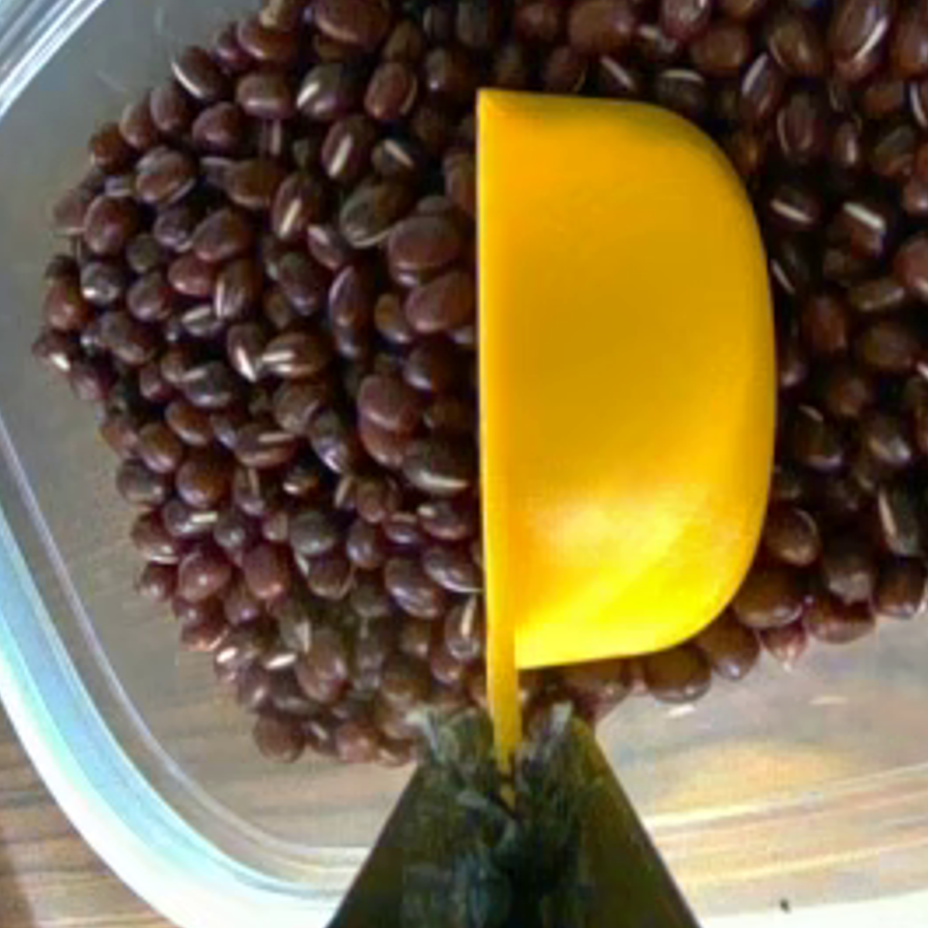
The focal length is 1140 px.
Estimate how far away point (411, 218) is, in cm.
12.7
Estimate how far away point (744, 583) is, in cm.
11.7
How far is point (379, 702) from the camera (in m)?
0.14
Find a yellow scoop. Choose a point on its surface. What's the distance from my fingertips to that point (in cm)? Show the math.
Where the fingertips would meet: at (530, 772), depth: about 9.5 cm
Yellow scoop: at (625, 271), depth: about 10.2 cm
Forward = object depth - fingertip depth = 10.2 - 9.5 = 0.7 cm
Right of the fingertips: about 0.8 cm
Down from the fingertips: about -4.2 cm
Distance = sqrt(forward^2 + right^2 + down^2) = sqrt(0.7^2 + 0.8^2 + (-4.2)^2) = 4.3 cm
